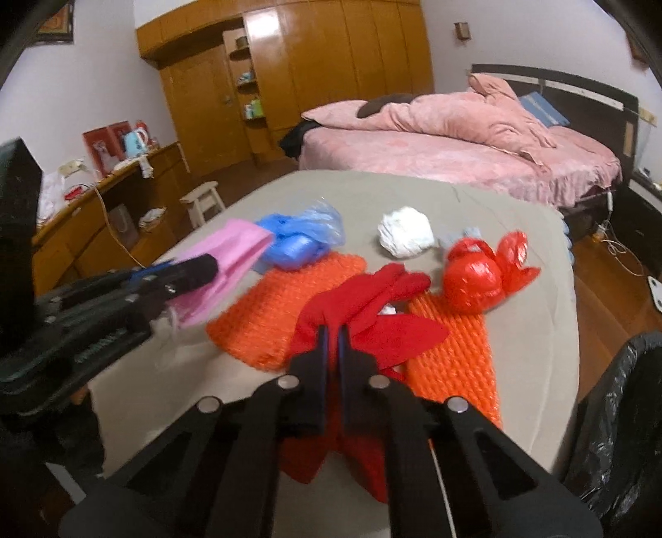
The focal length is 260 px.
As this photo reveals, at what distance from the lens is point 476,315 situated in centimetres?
17.9

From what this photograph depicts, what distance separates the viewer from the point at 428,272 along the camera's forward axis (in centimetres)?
24.1

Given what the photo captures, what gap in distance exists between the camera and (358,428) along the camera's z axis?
0.067 metres

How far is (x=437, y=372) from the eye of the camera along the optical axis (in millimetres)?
147

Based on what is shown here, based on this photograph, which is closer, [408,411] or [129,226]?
[408,411]

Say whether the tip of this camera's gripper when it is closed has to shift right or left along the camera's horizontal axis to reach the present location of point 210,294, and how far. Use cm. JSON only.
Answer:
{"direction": "left", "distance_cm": 7.8}

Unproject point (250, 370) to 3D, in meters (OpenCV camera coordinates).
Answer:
(-0.065, 0.080, 0.187)

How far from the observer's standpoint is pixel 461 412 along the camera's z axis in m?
0.063

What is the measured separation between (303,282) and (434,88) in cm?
378.1

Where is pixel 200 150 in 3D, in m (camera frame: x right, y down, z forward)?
(-1.867, -1.708, 2.957)

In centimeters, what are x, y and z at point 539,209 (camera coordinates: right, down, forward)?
(33.7, -10.0, 30.1)

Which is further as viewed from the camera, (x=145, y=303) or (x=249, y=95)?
(x=249, y=95)

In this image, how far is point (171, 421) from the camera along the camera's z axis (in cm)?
15.0

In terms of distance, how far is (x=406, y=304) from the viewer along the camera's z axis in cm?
20.1

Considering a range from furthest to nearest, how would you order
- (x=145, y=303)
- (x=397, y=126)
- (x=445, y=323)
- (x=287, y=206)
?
1. (x=397, y=126)
2. (x=287, y=206)
3. (x=445, y=323)
4. (x=145, y=303)

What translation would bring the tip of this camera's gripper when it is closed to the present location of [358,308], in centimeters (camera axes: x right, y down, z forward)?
(1.4, -1.5, 1.5)

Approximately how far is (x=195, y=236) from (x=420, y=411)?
0.449 meters

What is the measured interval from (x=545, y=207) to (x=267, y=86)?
304.6 centimetres

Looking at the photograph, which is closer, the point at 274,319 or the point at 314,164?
the point at 274,319

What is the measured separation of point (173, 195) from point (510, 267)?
2120 millimetres

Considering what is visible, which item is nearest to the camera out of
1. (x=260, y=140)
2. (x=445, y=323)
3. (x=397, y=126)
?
(x=445, y=323)

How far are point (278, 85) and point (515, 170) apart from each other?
2.770 m

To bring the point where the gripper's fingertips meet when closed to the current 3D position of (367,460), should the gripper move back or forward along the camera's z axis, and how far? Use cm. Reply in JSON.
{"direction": "back", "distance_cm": 3.5}

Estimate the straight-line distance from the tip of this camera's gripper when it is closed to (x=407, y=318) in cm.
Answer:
5.5

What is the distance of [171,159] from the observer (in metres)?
1.670

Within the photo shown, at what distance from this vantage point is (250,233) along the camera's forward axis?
0.163 meters

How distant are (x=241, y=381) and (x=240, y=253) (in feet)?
0.335
